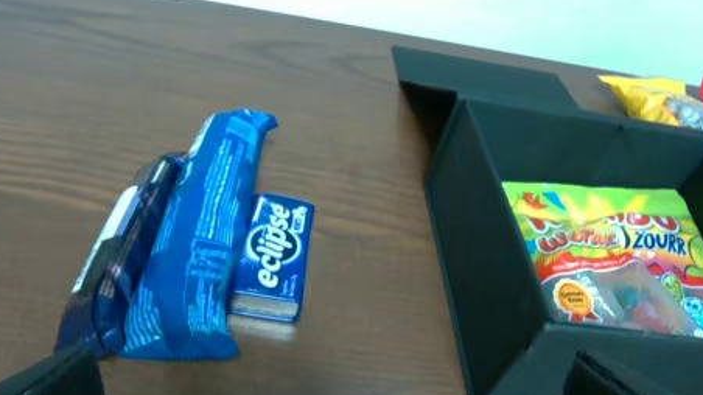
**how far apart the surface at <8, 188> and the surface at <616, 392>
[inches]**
13.5 in

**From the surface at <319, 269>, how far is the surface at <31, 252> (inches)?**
6.5 in

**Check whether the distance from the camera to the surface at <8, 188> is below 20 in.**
yes

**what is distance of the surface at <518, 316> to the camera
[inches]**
9.3 in

